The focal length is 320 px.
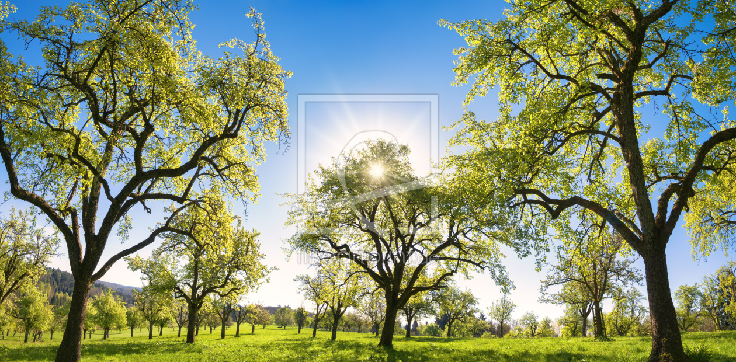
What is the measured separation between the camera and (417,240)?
67.1 ft

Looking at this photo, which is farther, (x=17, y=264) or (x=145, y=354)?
(x=17, y=264)

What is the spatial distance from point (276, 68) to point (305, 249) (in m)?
10.5

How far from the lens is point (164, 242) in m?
22.1

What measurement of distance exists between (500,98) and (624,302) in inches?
1753

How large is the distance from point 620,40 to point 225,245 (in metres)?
19.3

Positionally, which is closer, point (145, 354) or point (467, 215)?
point (467, 215)

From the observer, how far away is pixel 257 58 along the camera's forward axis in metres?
13.7

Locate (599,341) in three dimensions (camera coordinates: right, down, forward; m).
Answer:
(14.19, 9.83, 19.38)

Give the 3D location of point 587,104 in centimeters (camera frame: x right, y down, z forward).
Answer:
(792, -275, 1141)

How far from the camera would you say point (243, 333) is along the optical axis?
218 feet

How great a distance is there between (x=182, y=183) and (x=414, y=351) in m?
15.5

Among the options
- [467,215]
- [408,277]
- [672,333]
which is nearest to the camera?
[672,333]

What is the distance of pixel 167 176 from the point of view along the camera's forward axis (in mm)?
13023

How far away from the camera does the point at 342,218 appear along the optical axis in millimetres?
19734

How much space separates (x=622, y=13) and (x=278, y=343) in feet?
93.5

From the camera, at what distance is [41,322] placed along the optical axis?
48.7 m

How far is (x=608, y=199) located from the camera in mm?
12133

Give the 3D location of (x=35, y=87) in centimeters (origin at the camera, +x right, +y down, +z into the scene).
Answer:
(-1221, -345, 1162)

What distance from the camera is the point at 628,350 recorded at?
41.0 feet

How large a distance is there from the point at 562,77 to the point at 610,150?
544 cm

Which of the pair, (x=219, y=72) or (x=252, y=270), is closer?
(x=219, y=72)

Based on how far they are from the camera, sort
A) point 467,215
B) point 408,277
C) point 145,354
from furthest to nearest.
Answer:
point 408,277
point 145,354
point 467,215
